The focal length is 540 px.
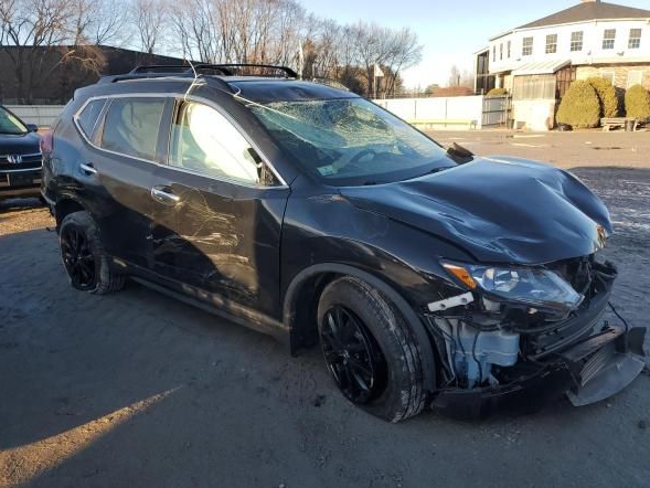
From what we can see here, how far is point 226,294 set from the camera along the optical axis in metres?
3.65

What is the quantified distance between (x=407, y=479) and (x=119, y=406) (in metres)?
1.76

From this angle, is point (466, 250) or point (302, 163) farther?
point (302, 163)

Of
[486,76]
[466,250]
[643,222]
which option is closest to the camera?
[466,250]

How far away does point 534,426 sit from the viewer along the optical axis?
9.64 ft

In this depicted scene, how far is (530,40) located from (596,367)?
4660 centimetres

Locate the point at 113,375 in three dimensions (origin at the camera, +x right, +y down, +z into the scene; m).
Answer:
(-1.42, 0.88, 3.61)

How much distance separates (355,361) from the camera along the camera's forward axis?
305cm

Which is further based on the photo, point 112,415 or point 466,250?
point 112,415

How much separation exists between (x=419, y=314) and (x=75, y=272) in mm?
3729

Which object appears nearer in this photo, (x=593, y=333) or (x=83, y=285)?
(x=593, y=333)

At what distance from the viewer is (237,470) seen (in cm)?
268

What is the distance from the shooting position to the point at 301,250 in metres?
3.12

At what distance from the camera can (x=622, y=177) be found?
36.4ft

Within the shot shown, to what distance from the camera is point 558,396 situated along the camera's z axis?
287cm

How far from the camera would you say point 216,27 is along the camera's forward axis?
163 feet

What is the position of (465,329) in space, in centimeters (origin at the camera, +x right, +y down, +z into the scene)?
(69, 42, 268)

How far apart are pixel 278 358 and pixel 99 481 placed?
1.44m

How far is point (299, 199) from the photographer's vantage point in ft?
10.4

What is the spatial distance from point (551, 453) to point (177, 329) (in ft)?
9.18

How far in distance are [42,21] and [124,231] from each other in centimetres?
5089

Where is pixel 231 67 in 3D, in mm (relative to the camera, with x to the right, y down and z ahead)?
(-861, -1612, 4978)

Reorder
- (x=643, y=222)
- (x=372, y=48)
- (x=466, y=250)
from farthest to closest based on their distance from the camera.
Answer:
(x=372, y=48), (x=643, y=222), (x=466, y=250)
